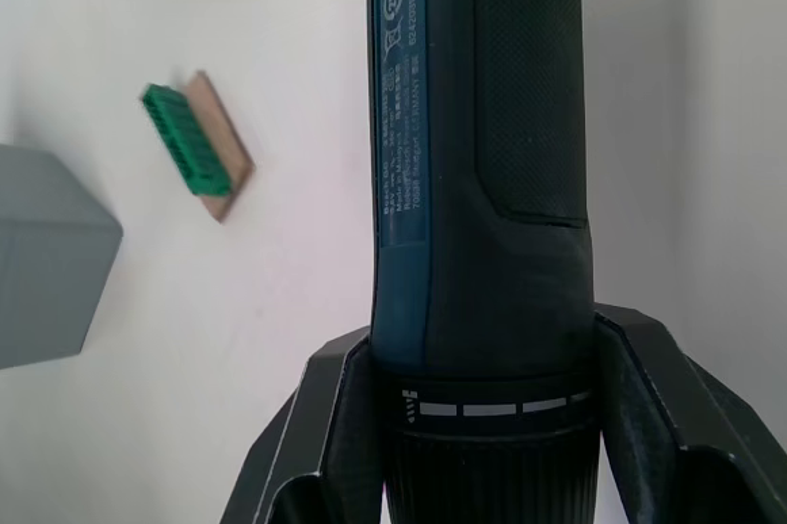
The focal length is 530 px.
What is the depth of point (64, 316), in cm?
22.1
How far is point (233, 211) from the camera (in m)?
0.196
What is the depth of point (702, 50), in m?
0.116
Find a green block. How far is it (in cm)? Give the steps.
Location: (198, 163)
Opposite edges: (154, 84), (216, 195)
Size in pixels = √((216 - 154)² + (195 - 84)²) = 127 px
Physical size ≈ 4.2 cm
Distance from the camera = focal length · physical size / size in pixels = 530 · 4.2 / 127 = 17.5 cm
